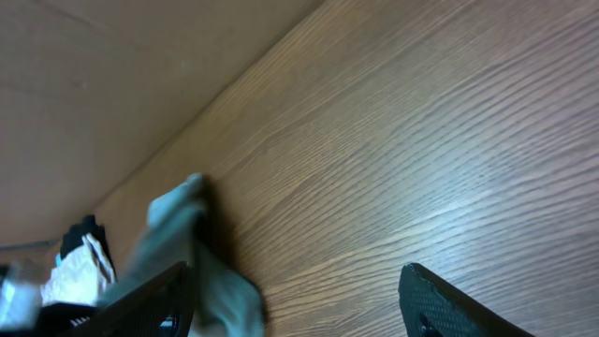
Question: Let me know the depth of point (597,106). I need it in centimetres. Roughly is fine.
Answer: 29 centimetres

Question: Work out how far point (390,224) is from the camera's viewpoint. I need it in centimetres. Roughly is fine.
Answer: 38 centimetres

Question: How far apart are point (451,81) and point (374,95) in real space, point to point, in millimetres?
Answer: 96 millimetres

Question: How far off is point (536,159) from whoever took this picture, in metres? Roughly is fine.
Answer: 0.31 metres

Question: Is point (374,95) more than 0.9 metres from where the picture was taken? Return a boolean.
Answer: false

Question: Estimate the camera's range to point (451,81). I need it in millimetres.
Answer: 365 millimetres

